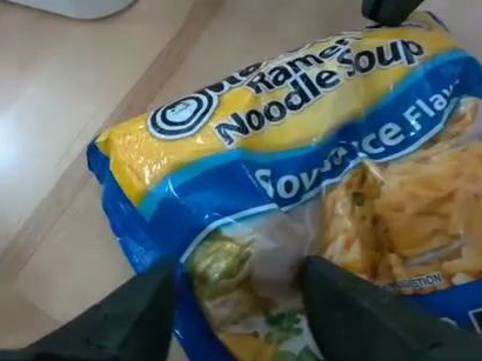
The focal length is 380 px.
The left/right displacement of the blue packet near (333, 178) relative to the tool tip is 2.4 cm to the right.
